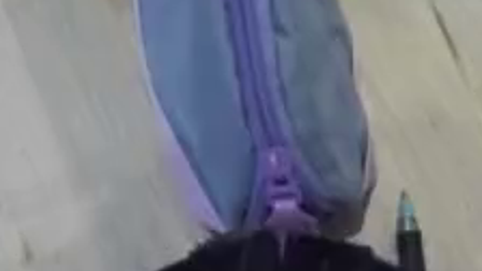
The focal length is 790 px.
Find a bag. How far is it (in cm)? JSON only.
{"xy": [239, 13], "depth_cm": 26.9}
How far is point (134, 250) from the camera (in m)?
0.347
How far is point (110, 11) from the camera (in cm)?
36.5
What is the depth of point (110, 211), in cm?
35.0
